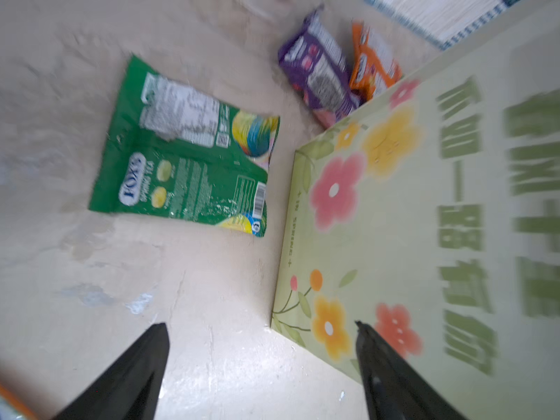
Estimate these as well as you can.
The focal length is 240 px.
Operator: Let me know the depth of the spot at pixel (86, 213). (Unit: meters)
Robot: about 0.188 meters
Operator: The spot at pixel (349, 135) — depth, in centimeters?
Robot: about 21.6 centimeters
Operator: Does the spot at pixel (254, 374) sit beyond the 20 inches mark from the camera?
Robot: no
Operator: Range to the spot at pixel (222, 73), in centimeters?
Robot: about 27.3 centimeters
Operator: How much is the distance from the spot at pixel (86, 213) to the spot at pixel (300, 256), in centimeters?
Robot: about 19.9 centimeters
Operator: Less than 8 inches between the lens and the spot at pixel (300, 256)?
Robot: no
